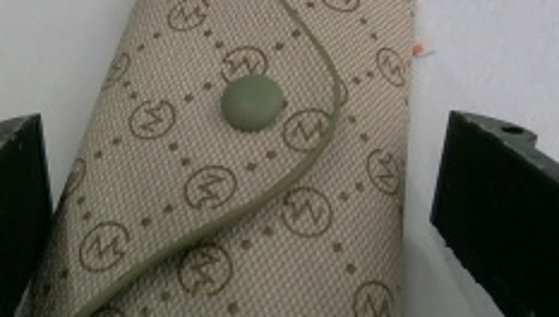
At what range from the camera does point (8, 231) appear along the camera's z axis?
0.076 metres

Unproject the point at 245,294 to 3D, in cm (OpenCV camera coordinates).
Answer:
(-0.5, 2.0, 7.7)

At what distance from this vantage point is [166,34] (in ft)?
0.326

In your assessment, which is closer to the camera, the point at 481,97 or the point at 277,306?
the point at 277,306

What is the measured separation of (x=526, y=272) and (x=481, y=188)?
0.050 feet

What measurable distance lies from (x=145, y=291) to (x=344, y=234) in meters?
0.033

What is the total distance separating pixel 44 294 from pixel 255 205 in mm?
35

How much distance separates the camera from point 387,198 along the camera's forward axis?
94mm

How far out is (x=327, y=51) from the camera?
10.2cm

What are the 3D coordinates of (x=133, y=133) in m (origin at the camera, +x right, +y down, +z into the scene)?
(-0.026, -0.004, 0.089)

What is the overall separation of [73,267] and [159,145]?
0.97 inches

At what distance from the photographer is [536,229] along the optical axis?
8.2 cm

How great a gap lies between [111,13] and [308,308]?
10.0 centimetres

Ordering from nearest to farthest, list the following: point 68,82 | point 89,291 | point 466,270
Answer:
point 89,291, point 466,270, point 68,82

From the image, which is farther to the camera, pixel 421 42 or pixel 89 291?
pixel 421 42

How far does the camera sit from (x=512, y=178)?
86 mm

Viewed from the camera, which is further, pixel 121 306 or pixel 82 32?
pixel 82 32

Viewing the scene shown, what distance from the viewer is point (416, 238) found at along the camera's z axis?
0.359 ft

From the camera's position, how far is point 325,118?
8.8cm

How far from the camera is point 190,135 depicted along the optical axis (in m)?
0.086

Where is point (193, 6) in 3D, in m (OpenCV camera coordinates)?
(-0.017, -0.030, 0.102)

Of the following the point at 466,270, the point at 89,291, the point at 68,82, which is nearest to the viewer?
the point at 89,291

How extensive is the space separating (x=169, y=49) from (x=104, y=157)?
0.080 feet
